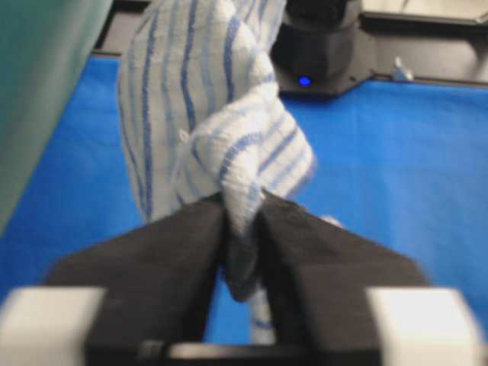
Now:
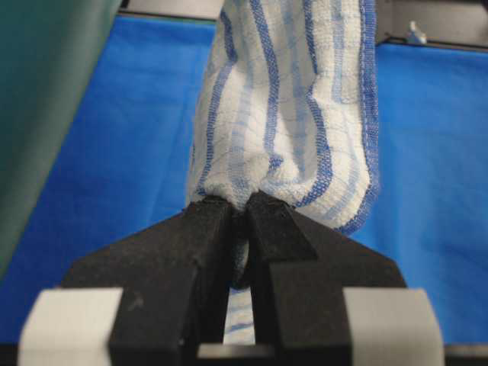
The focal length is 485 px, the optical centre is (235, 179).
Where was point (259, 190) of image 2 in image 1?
moved
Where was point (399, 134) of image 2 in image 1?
[390, 173]
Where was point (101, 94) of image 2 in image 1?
[69, 135]
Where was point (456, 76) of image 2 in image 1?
[446, 112]
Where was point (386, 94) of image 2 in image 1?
[373, 131]
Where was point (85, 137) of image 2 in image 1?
[49, 181]
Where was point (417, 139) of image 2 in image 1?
[409, 177]
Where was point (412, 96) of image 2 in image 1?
[402, 133]
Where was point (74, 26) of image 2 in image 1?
[40, 64]
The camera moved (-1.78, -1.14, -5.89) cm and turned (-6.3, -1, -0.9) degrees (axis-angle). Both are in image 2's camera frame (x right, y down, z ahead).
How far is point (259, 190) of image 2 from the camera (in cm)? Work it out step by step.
Same point in image 1: it moved, so can't triangulate
Estimated depth ~ 13.9 cm
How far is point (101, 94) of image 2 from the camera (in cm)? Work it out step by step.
Same point in image 1: (69, 135)
Lens distortion: small
Without the rotation = (69, 135) rotated by (6.3, 1, 0.9) degrees = (77, 78)
Parallax in x = 77 - 101 = -24 px
Pixels from centre = 77 - 235 = -158 px
Depth = (focal length * move right - pixels from centre * move ahead) / parallax = (485 * (-1.78) - (-158) * (-5.89)) / (-24) = (-863.3 - 930.62) / (-24) = -1793.92 / (-24) = 74.7 cm
